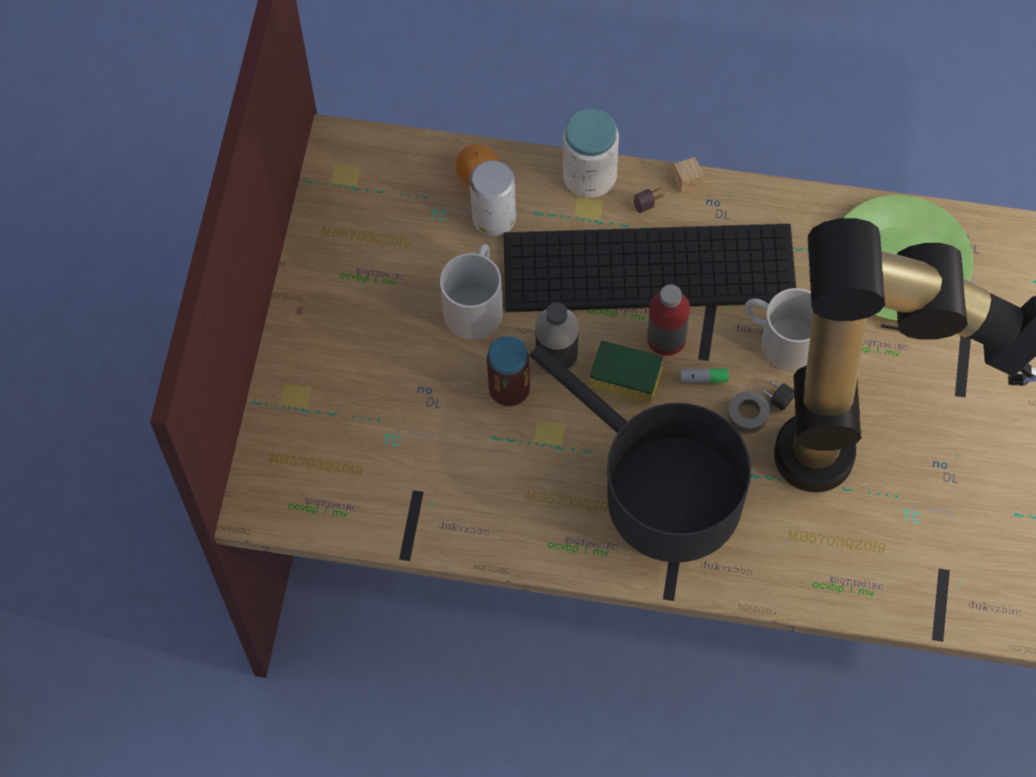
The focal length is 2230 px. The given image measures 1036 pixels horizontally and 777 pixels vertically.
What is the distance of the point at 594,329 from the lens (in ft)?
10.884

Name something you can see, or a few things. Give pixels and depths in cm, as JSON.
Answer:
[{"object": "pot", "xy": [668, 473], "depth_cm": 321.5}, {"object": "jar", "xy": [590, 153], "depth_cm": 329.0}]

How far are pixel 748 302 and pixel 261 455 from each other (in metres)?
0.742

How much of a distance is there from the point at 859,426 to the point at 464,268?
64.3 cm

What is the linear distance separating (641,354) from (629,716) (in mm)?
764

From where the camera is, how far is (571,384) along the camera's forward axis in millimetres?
3137

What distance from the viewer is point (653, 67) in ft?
13.984

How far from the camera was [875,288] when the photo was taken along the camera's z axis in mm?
2652

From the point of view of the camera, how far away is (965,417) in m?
3.248

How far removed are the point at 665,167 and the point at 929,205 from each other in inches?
15.93

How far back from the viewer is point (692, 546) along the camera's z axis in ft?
10.189

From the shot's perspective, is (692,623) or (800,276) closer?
(800,276)

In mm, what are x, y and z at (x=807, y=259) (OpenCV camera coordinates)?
(436, -194, 3360)

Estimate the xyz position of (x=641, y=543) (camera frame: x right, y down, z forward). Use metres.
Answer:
(0.173, 0.217, 3.132)

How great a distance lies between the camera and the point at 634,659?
3.774 meters

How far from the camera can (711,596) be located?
3.141m

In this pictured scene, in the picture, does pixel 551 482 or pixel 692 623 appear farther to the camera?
pixel 692 623
